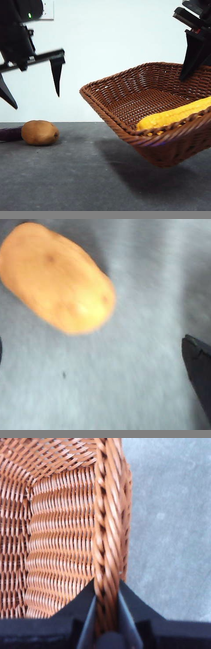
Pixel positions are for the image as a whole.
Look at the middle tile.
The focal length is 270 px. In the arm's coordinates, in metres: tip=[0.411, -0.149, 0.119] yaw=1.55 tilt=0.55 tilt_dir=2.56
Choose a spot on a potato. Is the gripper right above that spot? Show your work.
Potato: pixel (55, 277)
Spot straight below the gripper: (54, 333)
Offset right in the picture ≈ -0.010 m
Offset up in the picture ≈ 0.041 m
Picture right, in the arm's axes = (cos(yaw), sin(yaw)) = (cos(1.55), sin(1.55)) = (0.021, 1.000)
Picture up, in the arm's axes = (-sin(yaw), cos(yaw)) = (-1.000, 0.021)
Move = offset right · picture right + offset up · picture up = -0.010 · (0.021, 1.000) + 0.041 · (-1.000, 0.021) = (-0.041, -0.009) m
Goal = tip + move = (0.411, -0.149) + (-0.041, -0.009) = (0.370, -0.158) m
Length of the move = √((-0.041)² + (-0.009)²) = 0.042 m
Lined up (within 0.02 m)? 0.042 ≥ 0.02, so no
